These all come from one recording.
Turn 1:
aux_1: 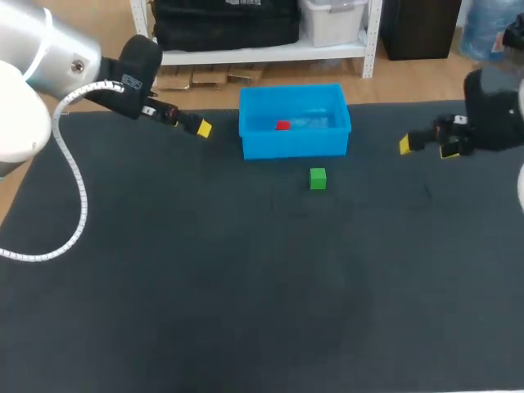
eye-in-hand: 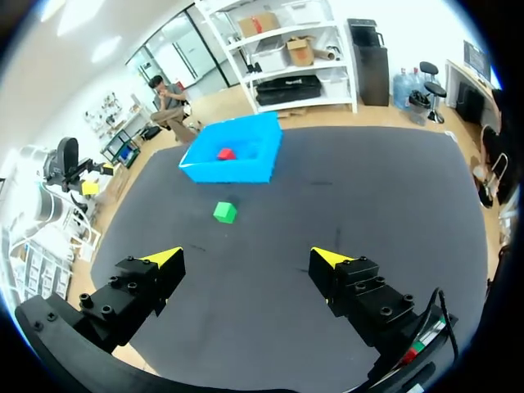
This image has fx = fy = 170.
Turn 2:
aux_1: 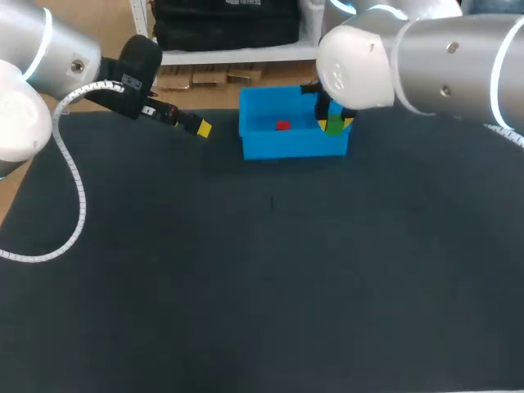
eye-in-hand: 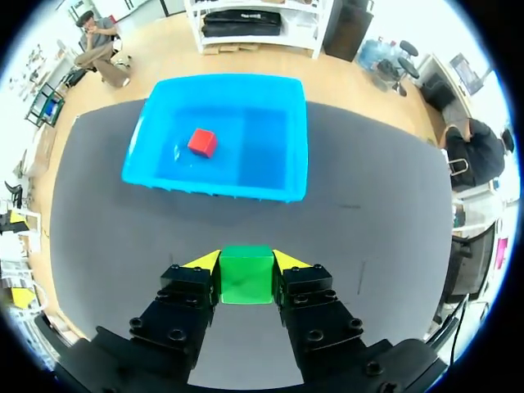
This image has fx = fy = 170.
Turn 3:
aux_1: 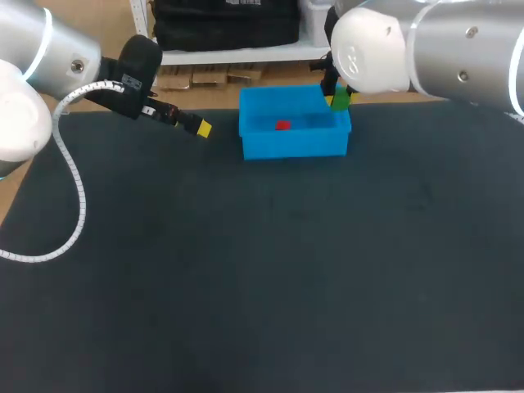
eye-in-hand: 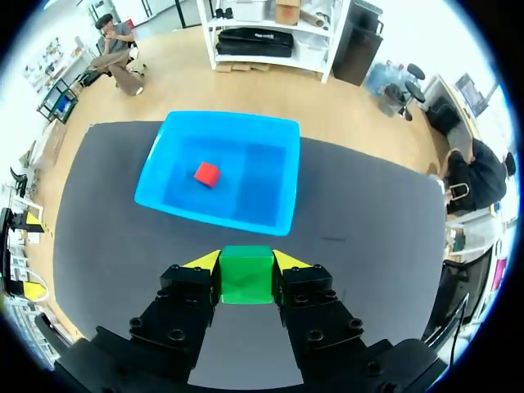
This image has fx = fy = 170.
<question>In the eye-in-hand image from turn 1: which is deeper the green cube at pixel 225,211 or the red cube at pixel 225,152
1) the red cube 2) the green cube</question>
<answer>1) the red cube</answer>
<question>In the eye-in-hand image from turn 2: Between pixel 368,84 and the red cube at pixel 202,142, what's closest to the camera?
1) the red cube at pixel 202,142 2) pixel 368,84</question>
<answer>1) the red cube at pixel 202,142</answer>
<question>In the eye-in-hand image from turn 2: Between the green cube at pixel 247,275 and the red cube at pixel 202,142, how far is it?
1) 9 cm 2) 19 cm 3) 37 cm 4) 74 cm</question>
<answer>2) 19 cm</answer>
